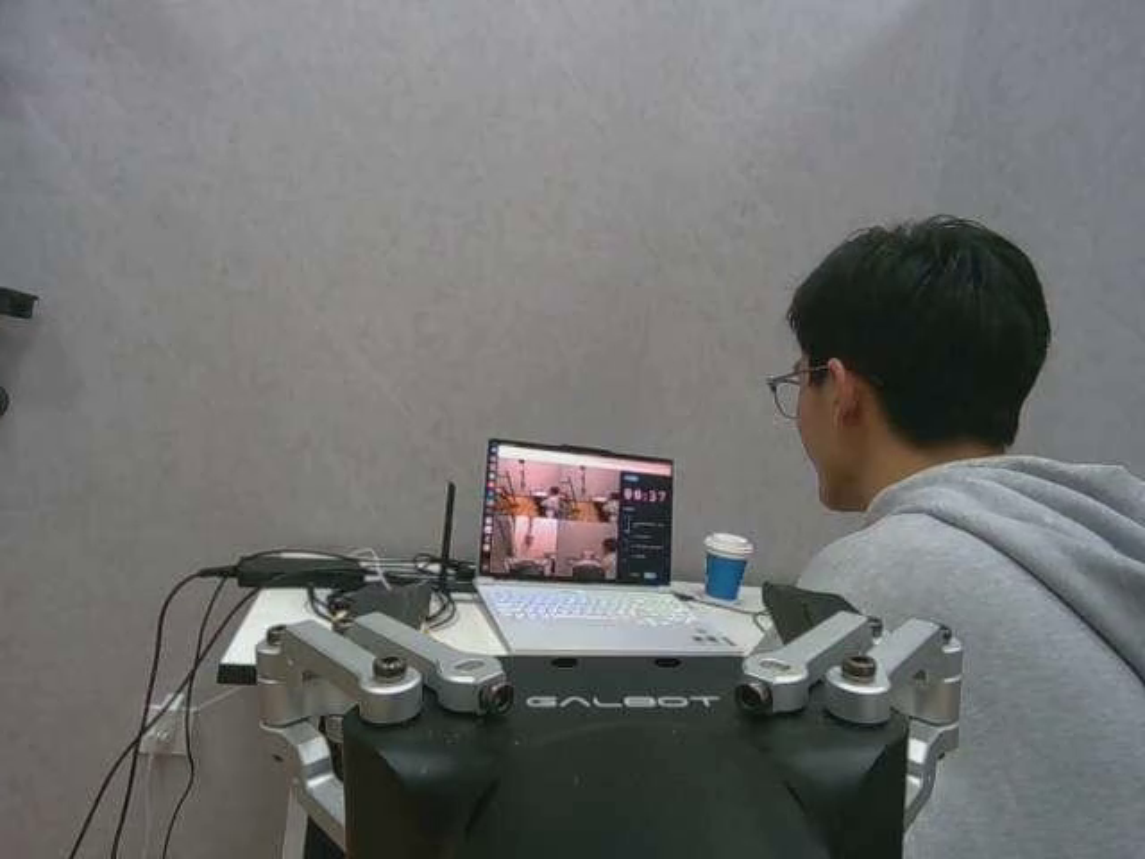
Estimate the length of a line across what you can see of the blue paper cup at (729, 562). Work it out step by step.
Real span ≈ 12.1 cm
Edges: (729, 534), (729, 600)
Span in pixels = 600 − 534 = 66 px
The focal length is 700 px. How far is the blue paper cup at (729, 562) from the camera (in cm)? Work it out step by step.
Distance = focal length × real span ÷ span in pixels = 700 × 12.1 ÷ 66 = 128.3 cm
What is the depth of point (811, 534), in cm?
153.5
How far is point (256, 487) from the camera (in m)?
1.266
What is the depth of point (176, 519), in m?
1.238
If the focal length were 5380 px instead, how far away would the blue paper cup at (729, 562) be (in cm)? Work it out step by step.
Distance = focal length × real span ÷ span in pixels = 5380 × 12.1 ÷ 66 = 986.3 cm
